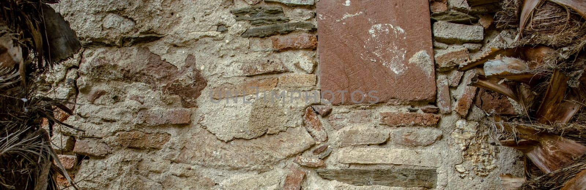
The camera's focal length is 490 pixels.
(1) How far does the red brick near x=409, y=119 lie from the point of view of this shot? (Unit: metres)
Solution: 1.763 metres
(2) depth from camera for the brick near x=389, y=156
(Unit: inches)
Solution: 68.6 inches
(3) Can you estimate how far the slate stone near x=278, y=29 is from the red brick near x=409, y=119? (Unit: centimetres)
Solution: 59.6 centimetres
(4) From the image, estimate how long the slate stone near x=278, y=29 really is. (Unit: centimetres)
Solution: 28.4 centimetres
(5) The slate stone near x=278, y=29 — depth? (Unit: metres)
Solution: 1.875 metres
